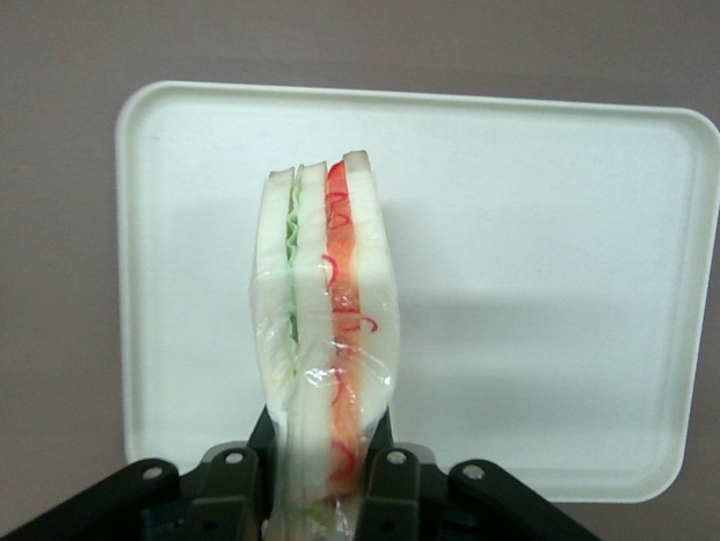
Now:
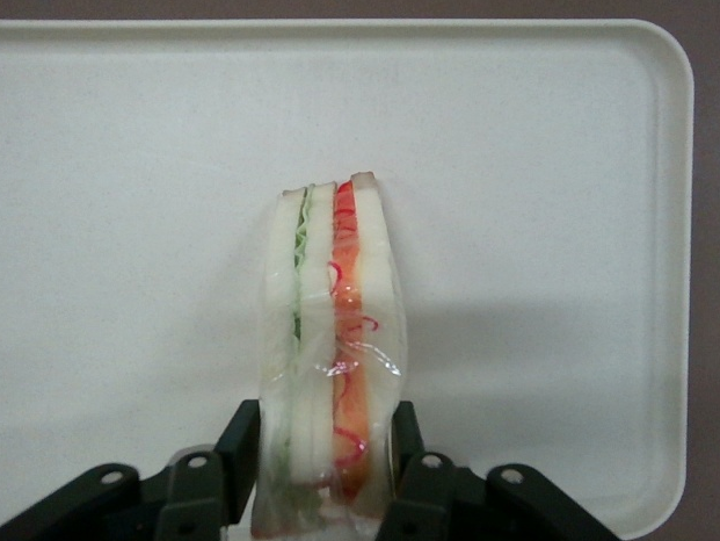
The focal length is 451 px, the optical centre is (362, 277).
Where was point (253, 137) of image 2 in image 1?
[383, 177]
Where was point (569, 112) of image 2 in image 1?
[624, 174]
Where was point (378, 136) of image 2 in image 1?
[476, 183]
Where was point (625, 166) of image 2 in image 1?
[663, 219]
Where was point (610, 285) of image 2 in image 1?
[641, 309]
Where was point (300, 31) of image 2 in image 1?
[426, 101]
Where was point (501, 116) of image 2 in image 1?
[571, 174]
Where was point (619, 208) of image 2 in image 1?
[655, 251]
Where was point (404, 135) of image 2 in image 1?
[495, 183]
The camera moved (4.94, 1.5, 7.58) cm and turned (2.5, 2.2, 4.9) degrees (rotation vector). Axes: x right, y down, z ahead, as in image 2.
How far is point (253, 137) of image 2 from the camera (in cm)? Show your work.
In image 1: (383, 177)
Lens distortion: small
Without the rotation = (383, 177) rotated by (-2.5, -2.2, -4.9) degrees = (358, 197)
Parallax in x = 358 - 253 = 105 px
Pixels from centre = 358 - 362 = -4 px
Depth = (focal length * move right - pixels from centre * move ahead) / parallax = (451 * 4.94 - (-4) * 7.58) / 105 = (2227.94 - (-30.32)) / 105 = 2258.26 / 105 = 21.5 cm
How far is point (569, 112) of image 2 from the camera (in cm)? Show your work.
In image 1: (624, 174)
Lens distortion: small
Without the rotation = (624, 174) rotated by (-2.5, -2.2, -4.9) degrees = (590, 176)
Parallax in y = 176 - 112 = 64 px
Pixels from centre = 176 - 277 = -101 px
Depth = (focal length * move down - pixels from centre * move ahead) / parallax = (451 * 1.5 - (-101) * 7.58) / 64 = (676.5 - (-765.58)) / 64 = 1442.08 / 64 = 22.5 cm
